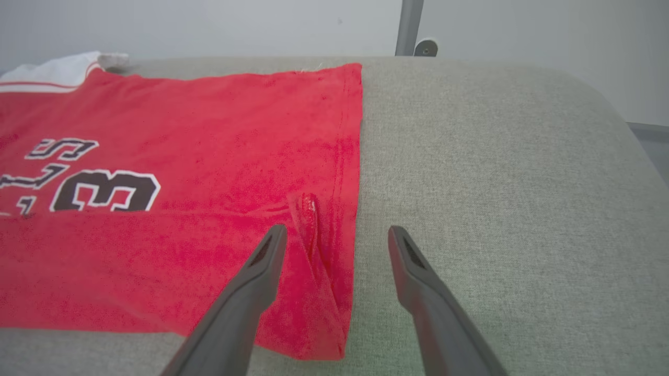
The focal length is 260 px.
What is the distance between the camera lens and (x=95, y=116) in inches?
9.62

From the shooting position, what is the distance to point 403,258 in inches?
3.45

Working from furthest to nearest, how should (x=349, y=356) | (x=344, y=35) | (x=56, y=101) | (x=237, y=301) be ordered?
1. (x=344, y=35)
2. (x=56, y=101)
3. (x=349, y=356)
4. (x=237, y=301)

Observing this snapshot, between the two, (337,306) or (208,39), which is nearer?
(337,306)

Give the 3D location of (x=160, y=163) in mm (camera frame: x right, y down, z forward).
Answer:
(-137, -19, 203)

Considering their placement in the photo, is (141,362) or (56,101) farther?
(56,101)

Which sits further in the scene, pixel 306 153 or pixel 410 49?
pixel 410 49

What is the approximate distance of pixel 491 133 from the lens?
22.1cm

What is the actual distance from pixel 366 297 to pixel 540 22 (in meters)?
0.63

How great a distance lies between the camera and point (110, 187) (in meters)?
0.19

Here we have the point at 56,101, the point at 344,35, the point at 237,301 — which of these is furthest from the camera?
the point at 344,35

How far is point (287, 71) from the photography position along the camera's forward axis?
0.875 ft

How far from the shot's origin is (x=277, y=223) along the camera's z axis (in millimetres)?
170

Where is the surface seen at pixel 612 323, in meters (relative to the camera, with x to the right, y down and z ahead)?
(0.167, 0.081, 0.142)

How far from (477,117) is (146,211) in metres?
0.28

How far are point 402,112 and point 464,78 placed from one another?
96mm

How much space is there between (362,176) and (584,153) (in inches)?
7.61

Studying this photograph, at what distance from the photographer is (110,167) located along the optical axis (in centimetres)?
20.4

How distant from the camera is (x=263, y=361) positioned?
0.448 ft

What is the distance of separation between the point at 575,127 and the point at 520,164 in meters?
0.09

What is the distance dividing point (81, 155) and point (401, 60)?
32.6 cm

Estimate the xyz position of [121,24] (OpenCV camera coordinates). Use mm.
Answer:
(-387, -301, 455)

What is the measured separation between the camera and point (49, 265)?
16.4 cm
